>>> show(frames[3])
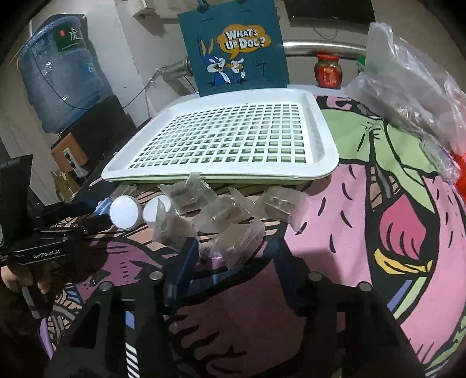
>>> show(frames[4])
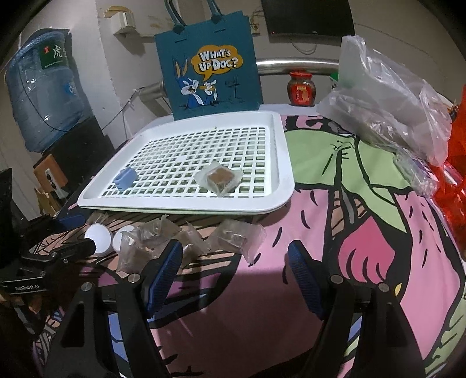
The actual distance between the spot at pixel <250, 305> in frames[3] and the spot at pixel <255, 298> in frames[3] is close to 6 millimetres.
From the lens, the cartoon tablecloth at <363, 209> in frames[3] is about 132 millimetres away.
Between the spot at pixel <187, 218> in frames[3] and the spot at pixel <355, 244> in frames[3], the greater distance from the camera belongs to the spot at pixel <187, 218> in frames[3].
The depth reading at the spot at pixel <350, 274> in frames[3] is 100 millimetres.
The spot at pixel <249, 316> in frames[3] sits 100 millimetres from the camera.
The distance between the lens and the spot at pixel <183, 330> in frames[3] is 99 millimetres.
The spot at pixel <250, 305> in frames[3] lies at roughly 106 millimetres from the camera.
